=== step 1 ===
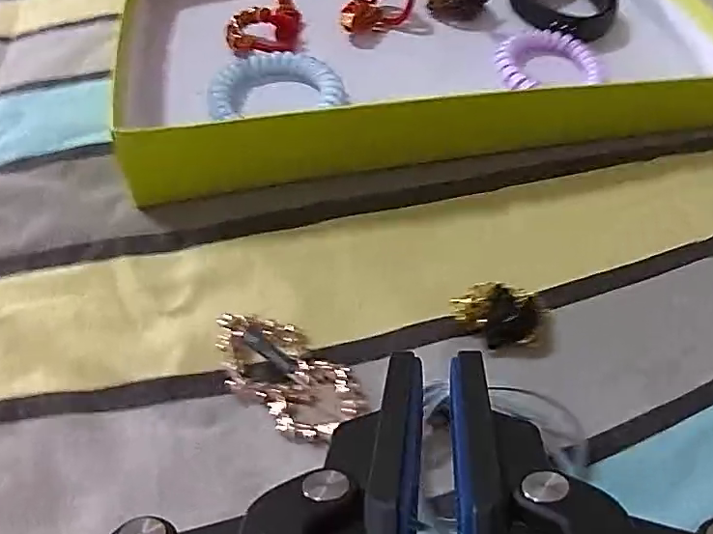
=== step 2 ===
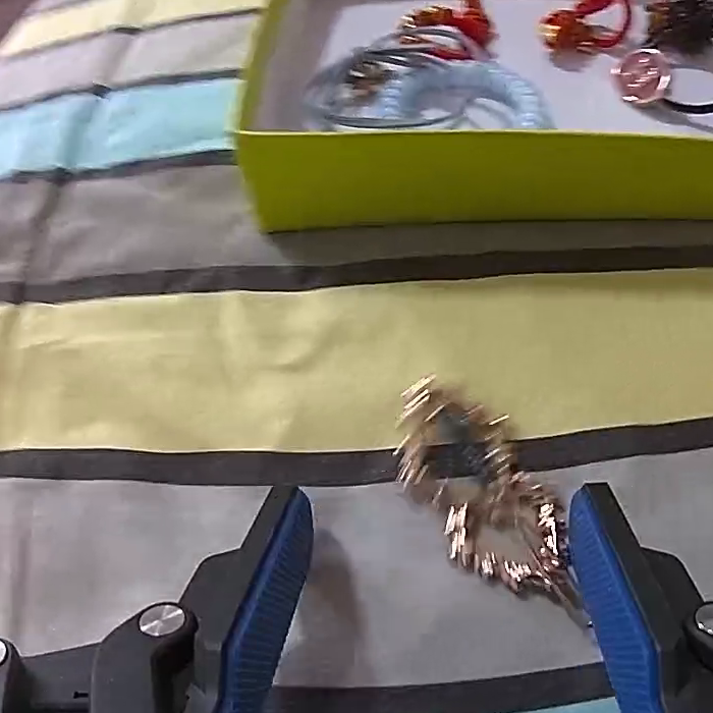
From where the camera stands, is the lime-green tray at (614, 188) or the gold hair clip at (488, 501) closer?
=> the gold hair clip
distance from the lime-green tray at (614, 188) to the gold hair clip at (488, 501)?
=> 9cm
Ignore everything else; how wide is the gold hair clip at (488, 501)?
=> 2cm
